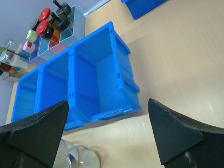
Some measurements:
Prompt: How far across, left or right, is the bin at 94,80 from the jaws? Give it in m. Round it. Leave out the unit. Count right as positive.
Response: -0.05

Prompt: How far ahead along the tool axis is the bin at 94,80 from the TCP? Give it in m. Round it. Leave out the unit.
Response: 0.23

